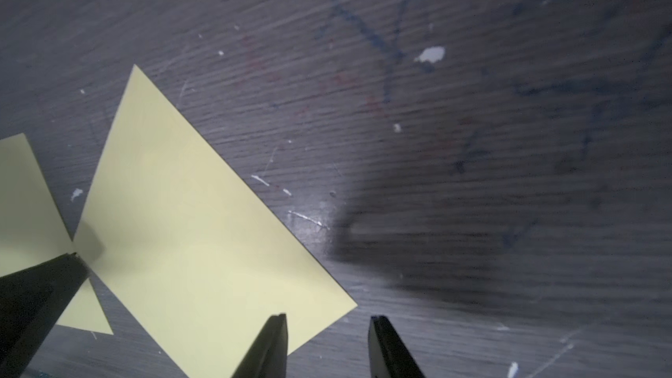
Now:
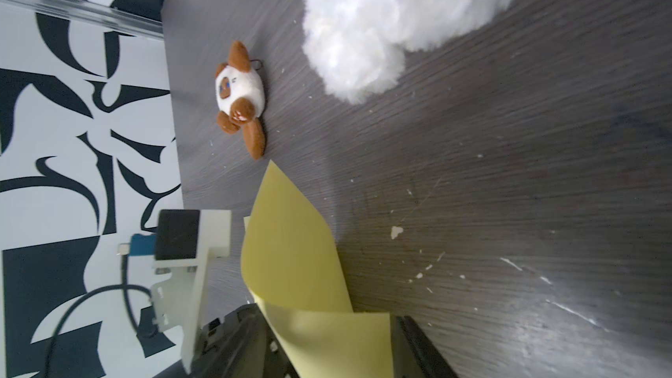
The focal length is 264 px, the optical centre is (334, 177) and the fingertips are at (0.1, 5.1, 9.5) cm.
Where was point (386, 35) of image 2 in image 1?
out of view
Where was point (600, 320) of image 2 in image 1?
[324, 221]
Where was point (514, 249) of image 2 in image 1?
[262, 164]
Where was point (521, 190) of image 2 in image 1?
[262, 96]
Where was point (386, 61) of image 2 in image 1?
out of view
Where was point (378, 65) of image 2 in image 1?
out of view
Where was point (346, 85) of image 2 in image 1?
out of view
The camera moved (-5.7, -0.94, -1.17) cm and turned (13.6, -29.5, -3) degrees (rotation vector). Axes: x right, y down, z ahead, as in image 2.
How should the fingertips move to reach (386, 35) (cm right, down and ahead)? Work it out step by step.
Match in image 1: out of view, so can't triangulate
Estimated depth ≈ 9.9 cm
Right of the camera ≈ 1.9 cm
Down from the camera ≈ -4.9 cm
From the fingertips = (right, down, depth) − fingertips = (1.9, -4.9, 9.9) − (0.1, 5.1, 9.5) = (1.8, -10.0, 0.4) cm
Between the fingers? no
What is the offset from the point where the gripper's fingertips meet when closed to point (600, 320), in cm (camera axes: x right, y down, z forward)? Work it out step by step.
Match in image 1: (324, 221)
Lens distortion: small
Without the rotation = (324, 221) rotated by (-13.6, 29.5, 3) degrees = (471, 305)
Disparity in x = 471 − 600 = -129 px
Pixels from centre = 471 − 334 = 137 px
Depth = (focal length × move right − pixels from centre × move ahead) / disparity = (264 × (-5.7) − 137 × (-1.17)) / (-129) = (-1504.8 − (-160.29)) / (-129) = -1344.51 / (-129) = 10.4 cm
Right of the camera ≈ 10.5 cm
Down from the camera ≈ 5.3 cm
From the fingertips = (right, down, depth) − fingertips = (10.5, 5.3, 10.4) − (0.1, 5.1, 9.5) = (10.4, 0.2, 0.9) cm
Between the fingers? no
